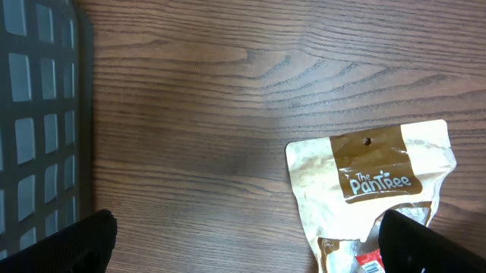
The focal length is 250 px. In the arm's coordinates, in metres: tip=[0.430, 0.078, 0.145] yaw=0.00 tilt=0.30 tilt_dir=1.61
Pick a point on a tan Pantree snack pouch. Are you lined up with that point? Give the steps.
Tan Pantree snack pouch: pixel (373, 189)
Going straight down, the gripper lands at: (245, 146)
Offset right in the picture ≈ 0.133 m
Offset up in the picture ≈ -0.043 m
Picture right, in the arm's axes = (cos(yaw), sin(yaw)) = (cos(0.00), sin(0.00)) = (1.000, 0.000)
Picture up, in the arm's axes = (-sin(yaw), cos(yaw)) = (0.000, 1.000)
Move = offset right * picture right + offset up * picture up = 0.133 * (1.000, 0.000) + (-0.043) * (0.000, 1.000) = (0.133, -0.043) m
Goal = tip + move = (0.430, 0.078) + (0.133, -0.043) = (0.563, 0.035) m
Length of the move = sqrt(0.133^2 + (-0.043)^2) = 0.140 m
Lined up (within 0.02 m)? 0.140 >= 0.02, so no
